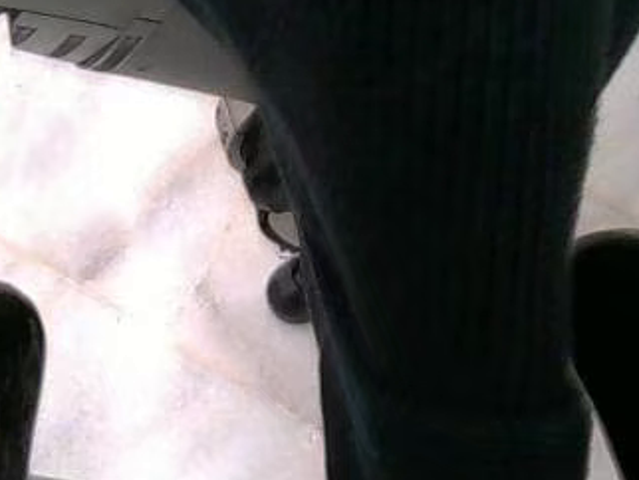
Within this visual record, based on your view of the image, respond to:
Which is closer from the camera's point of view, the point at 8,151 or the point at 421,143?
the point at 421,143

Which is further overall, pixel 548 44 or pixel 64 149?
pixel 64 149

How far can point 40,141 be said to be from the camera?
903mm

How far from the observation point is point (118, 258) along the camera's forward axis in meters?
0.854

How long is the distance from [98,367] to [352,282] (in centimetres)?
81.1

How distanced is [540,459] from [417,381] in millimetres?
13

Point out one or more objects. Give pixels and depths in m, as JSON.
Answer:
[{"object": "garment", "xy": [449, 246], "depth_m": 0.061}]

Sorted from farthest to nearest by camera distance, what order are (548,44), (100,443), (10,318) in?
1. (100,443)
2. (10,318)
3. (548,44)

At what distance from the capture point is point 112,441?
2.617ft

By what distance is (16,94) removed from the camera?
36.55 inches

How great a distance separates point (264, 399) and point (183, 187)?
25.7 centimetres

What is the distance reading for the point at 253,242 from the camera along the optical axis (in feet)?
2.781

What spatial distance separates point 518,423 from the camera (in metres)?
0.069

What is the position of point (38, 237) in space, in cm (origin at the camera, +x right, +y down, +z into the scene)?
(-31.0, -0.3, 87.1)

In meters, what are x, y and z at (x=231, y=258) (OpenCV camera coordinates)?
(-0.093, 0.021, 0.848)

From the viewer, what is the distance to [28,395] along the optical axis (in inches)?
3.37

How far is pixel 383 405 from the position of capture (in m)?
0.071
